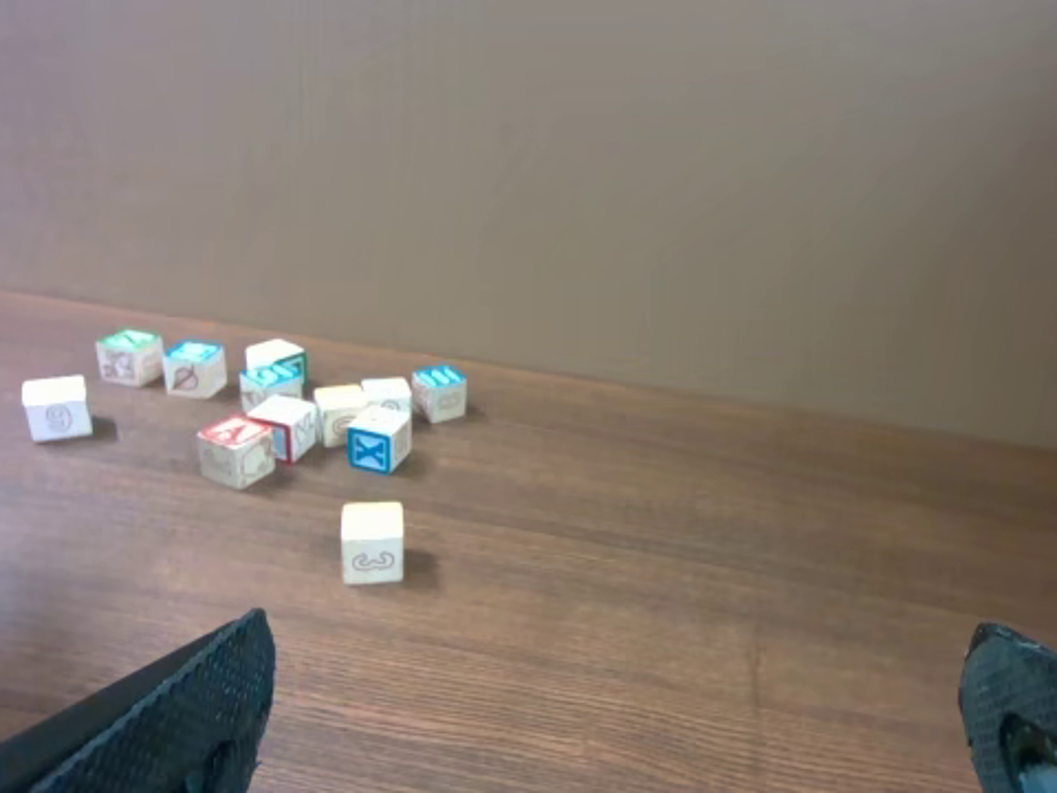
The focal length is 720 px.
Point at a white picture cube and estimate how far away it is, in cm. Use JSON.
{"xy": [56, 395], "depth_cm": 43.7}
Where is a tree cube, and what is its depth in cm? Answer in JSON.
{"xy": [236, 441], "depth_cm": 41.9}
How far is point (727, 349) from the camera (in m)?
0.627
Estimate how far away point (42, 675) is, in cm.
29.2
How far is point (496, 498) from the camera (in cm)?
45.4
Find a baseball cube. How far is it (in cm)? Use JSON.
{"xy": [285, 415], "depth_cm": 45.1}
